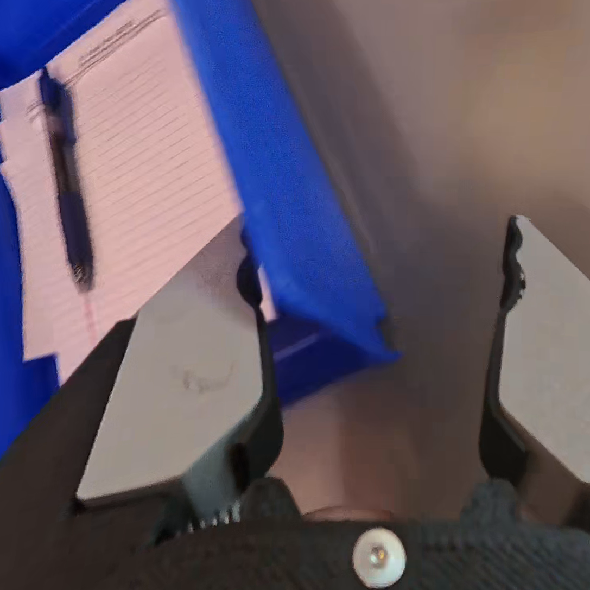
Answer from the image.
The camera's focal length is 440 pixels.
Input: What distance separates the spot at pixel column 514, row 174 from the camera? Answer in a sentence.
Output: From where the picture was taken, the spot at pixel column 514, row 174 is about 15.3 centimeters away.
Input: Who's farther from the camera here, the spot at pixel column 191, row 186 or the spot at pixel column 296, row 355? Answer in a sentence.
Output: From the camera's viewpoint, the farther of the spot at pixel column 191, row 186 and the spot at pixel column 296, row 355 is the spot at pixel column 191, row 186.
Input: Between the spot at pixel column 191, row 186 and the spot at pixel column 296, row 355, what's the distance? Answer in a sentence.
Output: The direct distance between the spot at pixel column 191, row 186 and the spot at pixel column 296, row 355 works out to 11.5 centimeters.
Input: At what distance from the camera does the spot at pixel column 144, row 16 appear? Answer in a sentence.
Output: The image puts the spot at pixel column 144, row 16 at a depth of 26.0 centimeters.
Input: Checking: how far is the spot at pixel column 288, row 273 from my camera right now? Answer in a sentence.
Output: The camera is separated from the spot at pixel column 288, row 273 by 9.3 centimeters.
Input: What's the camera's distance to the spot at pixel column 192, row 52? Answer in a sentence.
Output: The camera is separated from the spot at pixel column 192, row 52 by 10.4 centimeters.
Input: In three-dimensional space, how far apart are the spot at pixel column 144, row 16 and the spot at pixel column 514, row 174? Answer in a sentence.
Output: A straight line from the spot at pixel column 144, row 16 to the spot at pixel column 514, row 174 would be 23.1 centimeters long.
Input: Find the distance between the spot at pixel column 389, row 450 and the camera. Answer in a sentence.
Output: In this image, the depth of the spot at pixel column 389, row 450 is roughly 17.3 centimeters.
